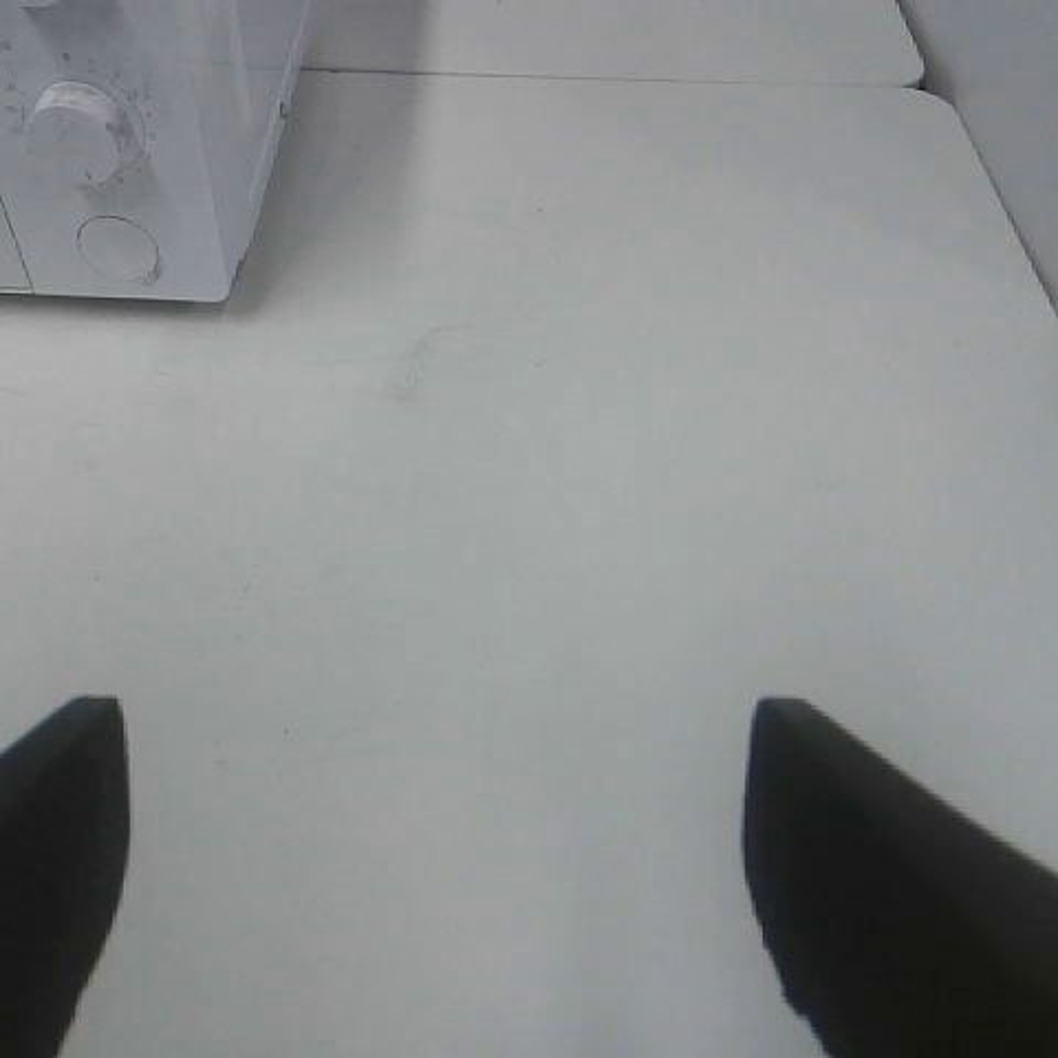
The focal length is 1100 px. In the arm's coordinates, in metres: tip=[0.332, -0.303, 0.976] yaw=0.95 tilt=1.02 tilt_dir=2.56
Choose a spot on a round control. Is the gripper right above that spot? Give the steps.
Round control: pixel (84, 142)
Where the gripper would land: below the picture
Offset right in the picture ≈ -0.143 m
Offset up in the picture ≈ 0.331 m
Picture right, in the arm's axes = (cos(yaw), sin(yaw)) = (cos(0.95), sin(0.95)) = (0.582, 0.813)
Picture up, in the arm's axes = (-sin(yaw), cos(yaw)) = (-0.813, 0.582)
Move = offset right × picture right + offset up × picture up = -0.143 × (0.582, 0.813) + 0.331 × (-0.813, 0.582) = (-0.352, 0.076) m
New position = tip + move = (0.332, -0.303) + (-0.352, 0.076) = (-0.020, -0.227) m
Length of the move = √((-0.352)² + 0.076²) = 0.360 m
Lined up (within 0.02 m)? 0.360 ≥ 0.02, so no
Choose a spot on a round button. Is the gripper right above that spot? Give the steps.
Round button: pixel (120, 247)
Where the gripper would land: below the picture
Offset right in the picture ≈ -0.149 m
Offset up in the picture ≈ 0.344 m
Picture right, in the arm's axes = (cos(yaw), sin(yaw)) = (cos(0.95), sin(0.95)) = (0.582, 0.813)
Picture up, in the arm's axes = (-sin(yaw), cos(yaw)) = (-0.813, 0.582)
Move = offset right × picture right + offset up × picture up = -0.149 × (0.582, 0.813) + 0.344 × (-0.813, 0.582) = (-0.366, 0.079) m
New position = tip + move = (0.332, -0.303) + (-0.366, 0.079) = (-0.034, -0.224) m
Length of the move = √((-0.366)² + 0.079²) = 0.374 m
Lined up (within 0.02 m)? 0.374 ≥ 0.02, so no
